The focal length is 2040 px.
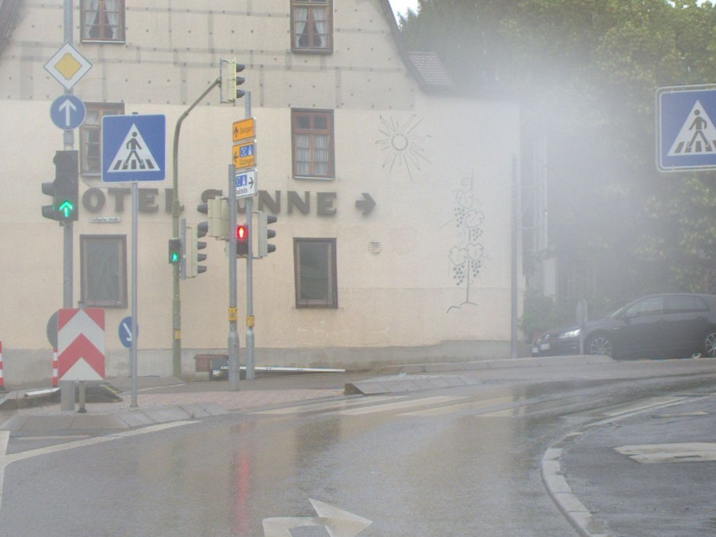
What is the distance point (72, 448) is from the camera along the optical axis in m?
17.9

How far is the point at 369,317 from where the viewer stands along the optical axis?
48.3 metres

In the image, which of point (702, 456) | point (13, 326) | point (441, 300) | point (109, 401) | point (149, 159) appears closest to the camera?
point (702, 456)

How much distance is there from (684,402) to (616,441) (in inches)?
243

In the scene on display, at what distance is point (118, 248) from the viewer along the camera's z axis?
46.7 m

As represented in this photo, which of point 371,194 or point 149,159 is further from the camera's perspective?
point 371,194

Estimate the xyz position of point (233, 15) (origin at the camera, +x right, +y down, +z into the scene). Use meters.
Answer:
(-2.91, -5.90, 47.82)

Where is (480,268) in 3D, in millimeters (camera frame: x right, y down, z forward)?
(2948, 12, 49198)

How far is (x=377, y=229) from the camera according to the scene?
48512 mm

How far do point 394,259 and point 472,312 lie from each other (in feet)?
7.56

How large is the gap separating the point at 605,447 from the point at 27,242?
30703 millimetres

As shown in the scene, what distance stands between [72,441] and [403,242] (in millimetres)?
30202

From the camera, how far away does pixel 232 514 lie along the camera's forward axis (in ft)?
70.5

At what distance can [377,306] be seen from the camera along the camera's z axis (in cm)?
4832

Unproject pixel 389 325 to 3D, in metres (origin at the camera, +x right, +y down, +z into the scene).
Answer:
(0.75, 1.36, 48.45)

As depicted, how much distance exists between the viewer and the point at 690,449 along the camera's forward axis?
53.8 ft

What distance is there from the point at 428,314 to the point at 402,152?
3.90 m

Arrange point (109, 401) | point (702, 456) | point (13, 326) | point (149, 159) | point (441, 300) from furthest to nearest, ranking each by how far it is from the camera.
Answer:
1. point (441, 300)
2. point (13, 326)
3. point (109, 401)
4. point (149, 159)
5. point (702, 456)

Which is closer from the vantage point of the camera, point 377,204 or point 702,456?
point 702,456

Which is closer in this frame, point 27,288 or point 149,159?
point 149,159

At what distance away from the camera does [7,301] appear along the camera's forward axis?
45825 millimetres

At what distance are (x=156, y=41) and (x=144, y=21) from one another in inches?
21.4

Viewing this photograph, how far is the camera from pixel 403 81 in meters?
48.9
